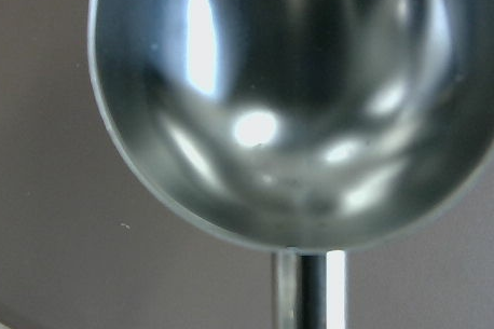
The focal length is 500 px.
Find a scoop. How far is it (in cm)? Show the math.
Pixel: (307, 68)
Opposite edges: (128, 165), (481, 165)
Span in pixels = 481 - 128 = 353 px
Real span ~ 9.0 cm
Distance from the camera = focal length * real span / span in pixels = 500 * 9.0 / 353 = 12.7 cm
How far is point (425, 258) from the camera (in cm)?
31.6
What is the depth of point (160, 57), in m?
0.123
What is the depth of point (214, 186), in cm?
12.1
